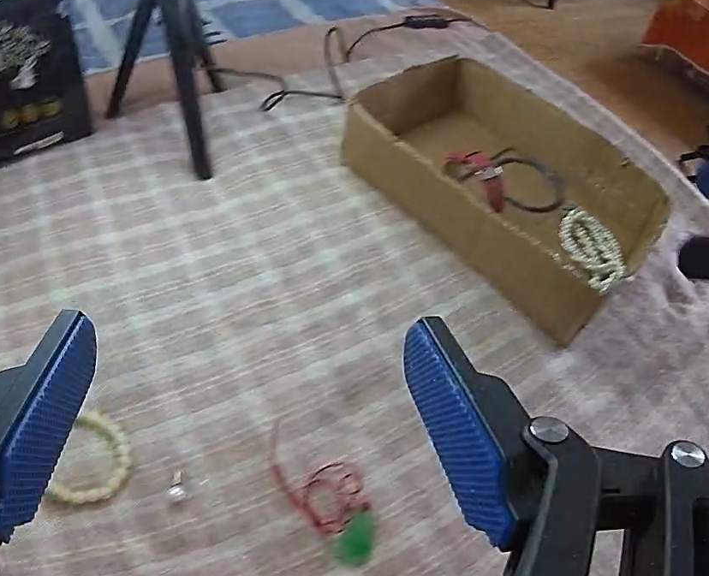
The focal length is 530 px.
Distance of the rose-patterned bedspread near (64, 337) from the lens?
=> rose-patterned bedspread not visible
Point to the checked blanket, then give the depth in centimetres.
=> (158, 261), 35.7 centimeters
